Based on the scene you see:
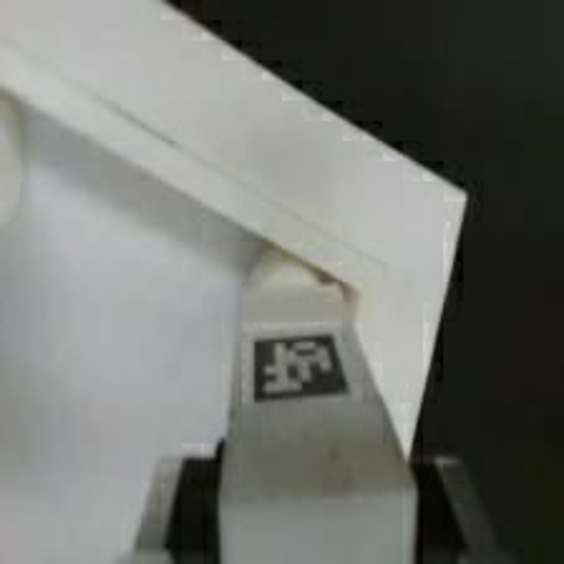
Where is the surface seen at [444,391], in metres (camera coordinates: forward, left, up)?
(0.164, -0.065, -0.026)

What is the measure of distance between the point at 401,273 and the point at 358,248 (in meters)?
0.015

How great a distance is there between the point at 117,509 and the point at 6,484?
0.145ft

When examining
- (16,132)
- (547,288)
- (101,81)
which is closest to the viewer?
(101,81)

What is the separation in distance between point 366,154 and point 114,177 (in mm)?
91

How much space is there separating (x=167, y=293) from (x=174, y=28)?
0.059 meters

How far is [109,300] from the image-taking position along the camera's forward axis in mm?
152

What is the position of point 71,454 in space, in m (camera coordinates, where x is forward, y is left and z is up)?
(0.159, 0.085, -0.040)

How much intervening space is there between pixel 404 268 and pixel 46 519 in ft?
0.496

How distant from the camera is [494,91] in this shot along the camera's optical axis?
15.1 centimetres

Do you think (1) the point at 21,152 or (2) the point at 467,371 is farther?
(2) the point at 467,371

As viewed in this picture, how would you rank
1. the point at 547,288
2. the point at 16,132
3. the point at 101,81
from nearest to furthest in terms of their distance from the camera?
the point at 101,81
the point at 16,132
the point at 547,288

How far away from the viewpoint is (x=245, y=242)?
0.151m

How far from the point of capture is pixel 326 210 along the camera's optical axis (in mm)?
125

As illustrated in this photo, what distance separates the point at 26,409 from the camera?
0.156 m

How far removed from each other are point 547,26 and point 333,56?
3.20 inches

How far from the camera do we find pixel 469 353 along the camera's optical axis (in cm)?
16.3

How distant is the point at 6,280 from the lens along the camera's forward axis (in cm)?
15.0

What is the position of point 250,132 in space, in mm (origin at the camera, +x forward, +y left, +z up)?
(121, 11, 25)

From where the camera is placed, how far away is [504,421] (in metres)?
0.167

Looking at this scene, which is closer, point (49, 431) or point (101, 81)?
point (101, 81)

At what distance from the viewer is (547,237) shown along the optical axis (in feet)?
0.522
